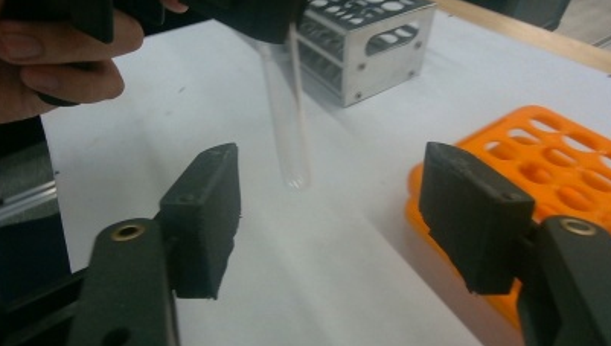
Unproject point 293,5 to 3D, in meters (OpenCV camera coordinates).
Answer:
(-0.004, -0.057, 0.112)

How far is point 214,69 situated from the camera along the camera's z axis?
0.37 meters

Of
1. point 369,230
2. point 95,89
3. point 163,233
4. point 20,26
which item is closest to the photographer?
point 163,233

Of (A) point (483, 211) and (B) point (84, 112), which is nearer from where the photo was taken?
(A) point (483, 211)

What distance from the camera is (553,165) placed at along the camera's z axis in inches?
7.49

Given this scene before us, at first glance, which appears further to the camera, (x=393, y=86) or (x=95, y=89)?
(x=393, y=86)

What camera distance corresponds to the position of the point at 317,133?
0.957 ft

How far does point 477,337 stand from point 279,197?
148 millimetres

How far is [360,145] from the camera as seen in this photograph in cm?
27.9

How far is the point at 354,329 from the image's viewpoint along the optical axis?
180mm

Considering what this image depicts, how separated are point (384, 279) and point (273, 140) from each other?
0.15 m

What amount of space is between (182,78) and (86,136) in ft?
0.37

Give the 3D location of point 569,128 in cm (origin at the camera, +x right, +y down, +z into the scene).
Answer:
(16.9, -2.8, 21.0)

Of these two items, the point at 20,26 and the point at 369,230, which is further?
the point at 369,230

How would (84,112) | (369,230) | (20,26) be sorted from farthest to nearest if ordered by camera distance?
(84,112) > (369,230) > (20,26)

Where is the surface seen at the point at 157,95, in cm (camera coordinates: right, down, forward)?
(-15.3, -8.1, 34.2)

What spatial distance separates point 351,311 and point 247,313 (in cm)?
5.9

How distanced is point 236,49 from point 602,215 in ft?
1.23

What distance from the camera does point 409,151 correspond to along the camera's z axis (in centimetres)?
27.2

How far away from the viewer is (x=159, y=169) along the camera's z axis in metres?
0.27

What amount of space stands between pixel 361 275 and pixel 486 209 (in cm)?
13.8

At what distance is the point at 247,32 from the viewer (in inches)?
4.65

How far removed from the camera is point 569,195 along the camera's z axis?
0.578 ft
